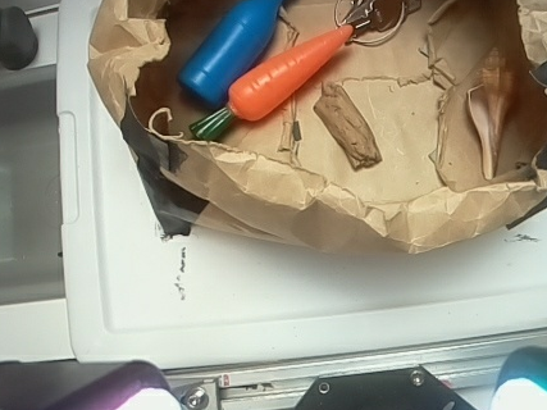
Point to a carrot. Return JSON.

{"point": [290, 71]}

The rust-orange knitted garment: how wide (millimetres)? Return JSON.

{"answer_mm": null}

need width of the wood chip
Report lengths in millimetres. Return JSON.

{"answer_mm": 26}

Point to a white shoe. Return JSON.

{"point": null}

